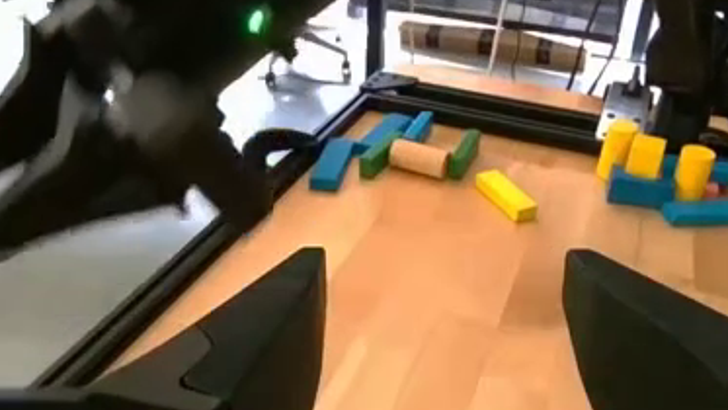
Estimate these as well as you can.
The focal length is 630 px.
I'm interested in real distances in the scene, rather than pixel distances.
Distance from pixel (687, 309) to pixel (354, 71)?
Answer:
114.3 in.
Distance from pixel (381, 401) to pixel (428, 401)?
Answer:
1.2 in.
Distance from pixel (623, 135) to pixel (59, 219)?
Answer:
21.4 in.
